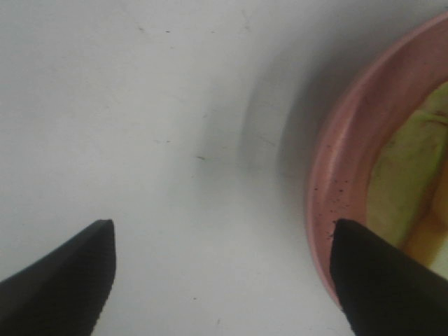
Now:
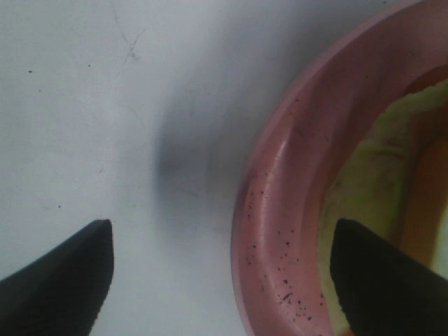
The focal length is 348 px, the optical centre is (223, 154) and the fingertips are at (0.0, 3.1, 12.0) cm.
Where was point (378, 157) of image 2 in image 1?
[427, 123]
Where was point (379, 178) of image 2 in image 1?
[426, 140]
